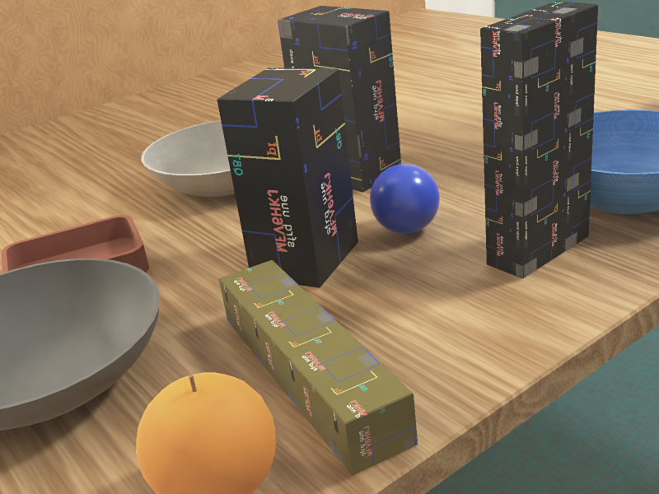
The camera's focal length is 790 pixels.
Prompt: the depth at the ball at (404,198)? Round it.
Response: 69 cm.

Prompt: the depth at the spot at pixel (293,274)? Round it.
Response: 66 cm.

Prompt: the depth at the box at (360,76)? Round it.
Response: 77 cm.

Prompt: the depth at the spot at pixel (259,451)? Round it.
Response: 43 cm.

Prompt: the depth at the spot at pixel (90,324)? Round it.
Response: 63 cm.

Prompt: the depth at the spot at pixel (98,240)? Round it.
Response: 78 cm.

